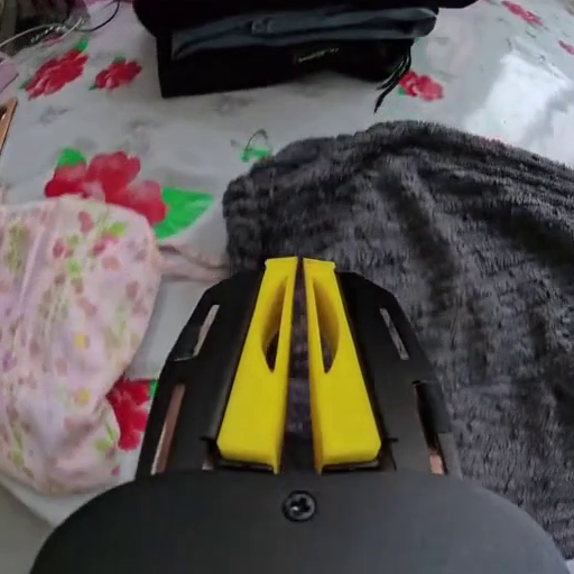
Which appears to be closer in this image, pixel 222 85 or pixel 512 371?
pixel 512 371

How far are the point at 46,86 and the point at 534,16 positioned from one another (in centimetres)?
143.5

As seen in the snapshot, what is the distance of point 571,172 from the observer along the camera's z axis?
1.185 feet

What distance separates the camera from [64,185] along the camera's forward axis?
36.9cm

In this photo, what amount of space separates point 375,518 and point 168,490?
39mm

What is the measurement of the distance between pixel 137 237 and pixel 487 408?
1.289ft

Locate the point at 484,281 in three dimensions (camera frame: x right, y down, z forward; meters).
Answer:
(0.223, -0.002, 0.313)

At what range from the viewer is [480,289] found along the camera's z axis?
0.29 m

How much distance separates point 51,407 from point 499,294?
46.4 centimetres

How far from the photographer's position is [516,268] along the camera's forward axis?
31.5cm

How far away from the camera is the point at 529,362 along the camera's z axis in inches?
11.00

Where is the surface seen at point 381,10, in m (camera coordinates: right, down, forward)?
(0.129, -0.389, 0.325)

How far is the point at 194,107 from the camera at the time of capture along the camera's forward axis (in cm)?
40.8

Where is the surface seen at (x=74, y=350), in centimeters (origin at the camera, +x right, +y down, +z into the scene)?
(-18.5, 5.8, 24.0)

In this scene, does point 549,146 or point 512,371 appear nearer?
point 512,371

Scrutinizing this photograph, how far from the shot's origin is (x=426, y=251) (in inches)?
11.89

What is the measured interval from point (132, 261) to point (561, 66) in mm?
1078

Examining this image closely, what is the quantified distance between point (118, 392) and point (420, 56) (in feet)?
2.35

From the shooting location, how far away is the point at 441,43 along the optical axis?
0.49m

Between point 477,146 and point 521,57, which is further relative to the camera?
point 521,57

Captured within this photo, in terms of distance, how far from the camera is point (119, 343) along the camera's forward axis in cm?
26.9
